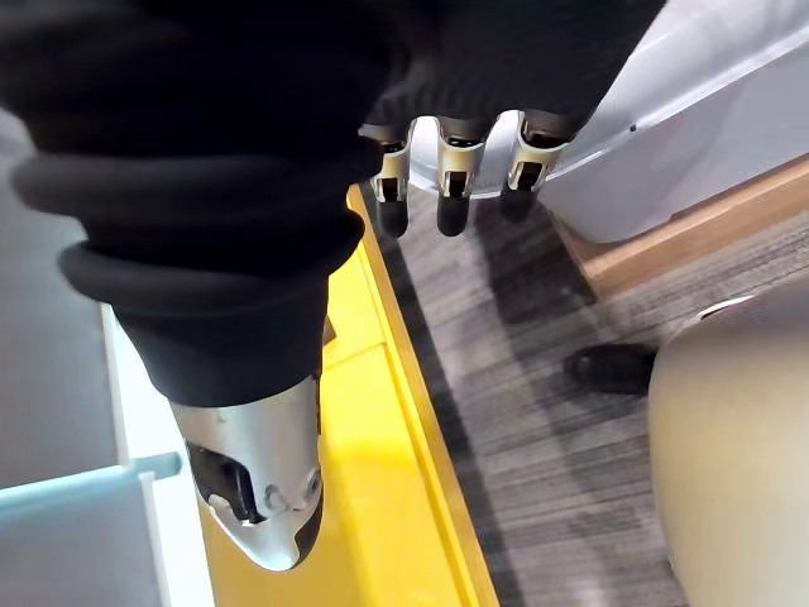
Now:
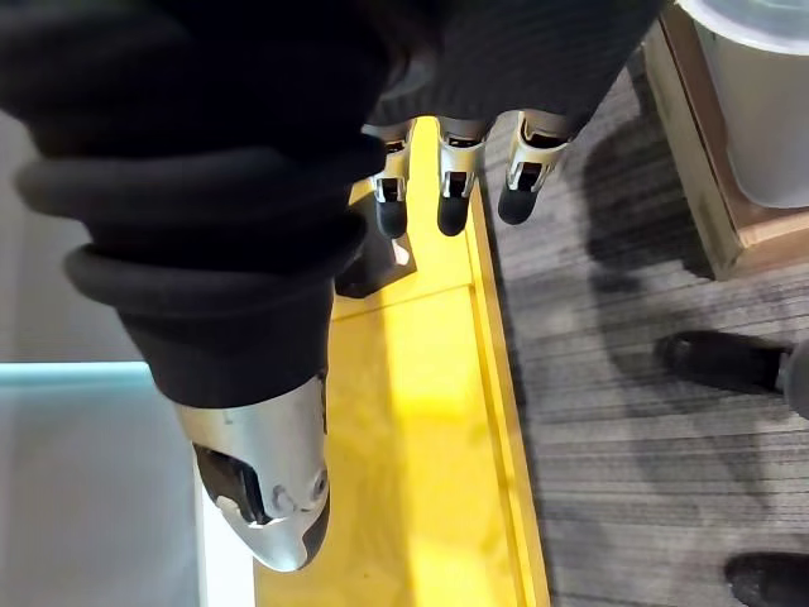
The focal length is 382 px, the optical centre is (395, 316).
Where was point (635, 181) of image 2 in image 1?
[517, 224]
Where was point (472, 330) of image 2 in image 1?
[392, 384]
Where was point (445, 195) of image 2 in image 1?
on the gripper
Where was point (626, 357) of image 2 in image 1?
[542, 379]
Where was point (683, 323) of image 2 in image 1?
[581, 340]
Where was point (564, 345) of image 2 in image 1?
[490, 377]
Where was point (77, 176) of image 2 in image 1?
on the gripper
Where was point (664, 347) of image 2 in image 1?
[570, 364]
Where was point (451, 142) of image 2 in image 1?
on the gripper
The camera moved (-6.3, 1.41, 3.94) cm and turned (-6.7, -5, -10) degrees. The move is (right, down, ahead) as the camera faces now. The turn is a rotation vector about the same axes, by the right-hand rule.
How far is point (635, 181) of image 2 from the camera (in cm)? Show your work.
Same point in image 1: (517, 224)
Lens distortion: small
With the camera's turn undone = (517, 224) rotated by (6.7, 5, 10) degrees = (579, 199)
Parallax in x = 579 - 635 = -56 px
Pixels from centre = 579 - 395 = 184 px
Depth = (focal length · move right - pixels from centre · move ahead) / parallax = (382 · (-6.3) - 184 · 3.94) / (-56) = (-2406.6 - 724.96) / (-56) = -3131.56 / (-56) = 55.9 cm
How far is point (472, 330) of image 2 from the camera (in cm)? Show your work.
Same point in image 1: (392, 384)
Lens distortion: small
With the camera's turn undone = (392, 384) rotated by (6.7, 5, 10) degrees = (417, 340)
Parallax in x = 417 - 472 = -55 px
Pixels from centre = 417 - 395 = 22 px
Depth = (focal length · move right - pixels from centre · move ahead) / parallax = (382 · (-6.3) - 22 · 3.94) / (-55) = (-2406.6 - 86.68) / (-55) = -2493.28 / (-55) = 45.3 cm
